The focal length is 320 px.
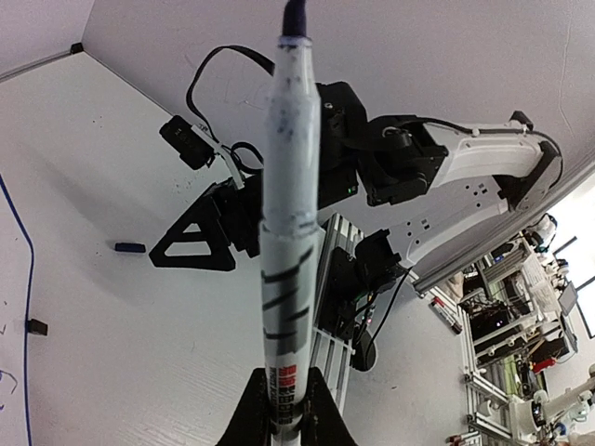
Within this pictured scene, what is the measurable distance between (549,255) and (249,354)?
115.69 inches

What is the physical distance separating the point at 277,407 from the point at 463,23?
595 mm

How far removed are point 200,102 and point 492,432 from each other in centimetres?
106.6

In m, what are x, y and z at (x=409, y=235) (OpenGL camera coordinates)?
(0.187, -0.028, -0.469)

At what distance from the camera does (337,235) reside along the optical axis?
672 mm

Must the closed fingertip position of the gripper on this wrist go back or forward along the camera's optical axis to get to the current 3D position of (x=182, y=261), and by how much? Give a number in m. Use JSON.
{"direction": "forward", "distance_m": 0.176}

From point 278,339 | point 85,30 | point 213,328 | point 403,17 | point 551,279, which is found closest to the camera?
point 278,339

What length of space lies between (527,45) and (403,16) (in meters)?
0.238

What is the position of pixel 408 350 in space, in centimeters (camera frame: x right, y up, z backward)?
(25.4, -28.4, -60.2)

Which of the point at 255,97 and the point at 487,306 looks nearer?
the point at 255,97

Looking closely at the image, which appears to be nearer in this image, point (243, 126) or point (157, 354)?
point (157, 354)

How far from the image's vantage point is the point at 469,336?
2.664 feet

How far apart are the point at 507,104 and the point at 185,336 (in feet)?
2.168

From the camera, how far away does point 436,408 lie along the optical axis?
0.541m

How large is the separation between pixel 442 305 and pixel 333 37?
72.5 centimetres

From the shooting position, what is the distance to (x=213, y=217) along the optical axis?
257 millimetres

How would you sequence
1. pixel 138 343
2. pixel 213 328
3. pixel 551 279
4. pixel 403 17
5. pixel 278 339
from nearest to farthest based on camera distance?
pixel 278 339, pixel 138 343, pixel 213 328, pixel 403 17, pixel 551 279

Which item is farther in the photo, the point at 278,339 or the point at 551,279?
the point at 551,279

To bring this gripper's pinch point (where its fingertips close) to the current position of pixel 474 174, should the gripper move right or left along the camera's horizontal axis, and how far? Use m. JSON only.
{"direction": "right", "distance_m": 0.204}

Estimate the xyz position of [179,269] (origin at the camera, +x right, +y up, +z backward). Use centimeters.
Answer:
(-15.4, -7.4, -42.4)

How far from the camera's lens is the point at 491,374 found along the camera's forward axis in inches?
91.05

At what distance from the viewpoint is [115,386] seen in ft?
0.916

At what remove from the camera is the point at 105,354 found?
0.294 m

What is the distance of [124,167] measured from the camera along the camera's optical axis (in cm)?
46.1

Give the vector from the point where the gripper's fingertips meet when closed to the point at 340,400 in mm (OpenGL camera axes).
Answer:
(79, -232, -335)

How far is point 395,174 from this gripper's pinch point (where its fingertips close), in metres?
0.222

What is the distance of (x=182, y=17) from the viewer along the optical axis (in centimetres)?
51.4
